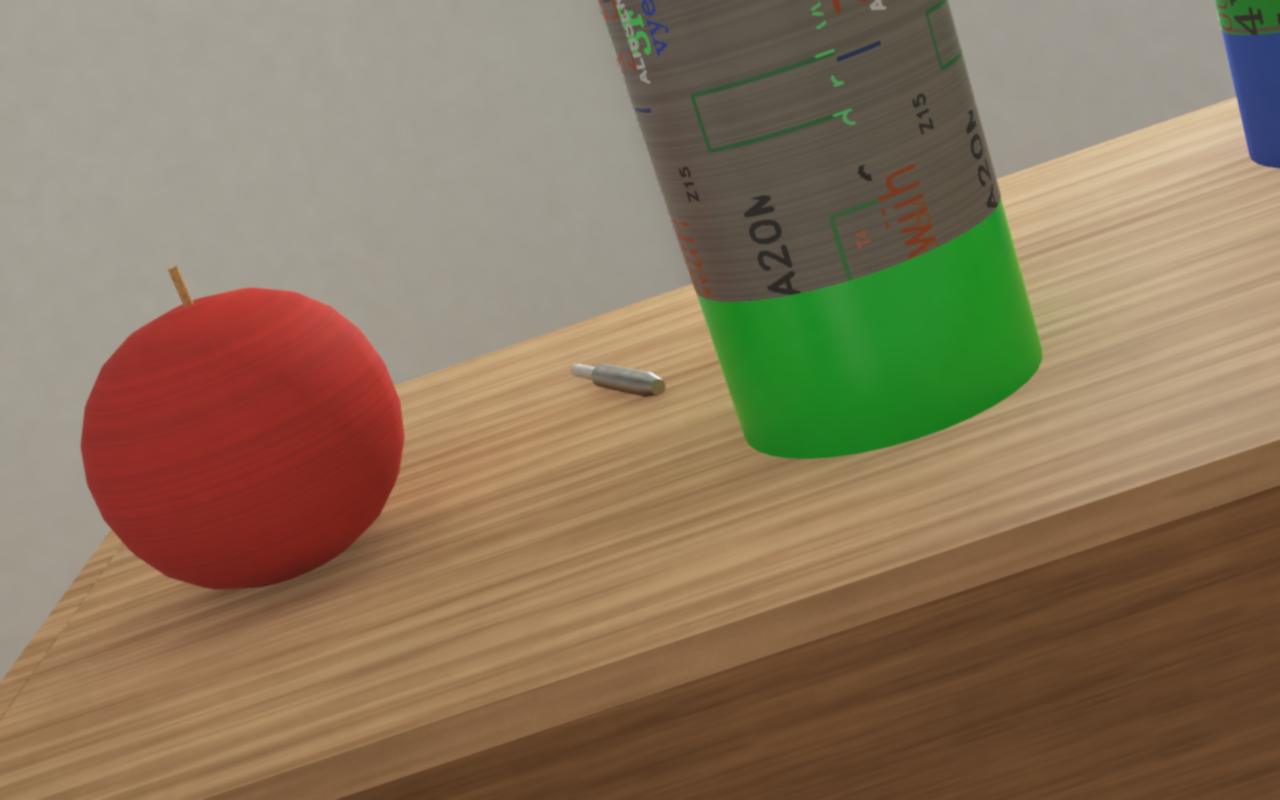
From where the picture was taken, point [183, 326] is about 39 centimeters away.
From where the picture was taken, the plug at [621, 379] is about 46 centimeters away.
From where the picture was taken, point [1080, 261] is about 44 centimeters away.
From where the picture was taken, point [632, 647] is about 31 centimeters away.
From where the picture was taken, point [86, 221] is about 394 centimeters away.
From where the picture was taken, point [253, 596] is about 41 centimeters away.
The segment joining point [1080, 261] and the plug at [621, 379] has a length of 13 centimeters.
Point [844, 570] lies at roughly 31 centimeters from the camera.
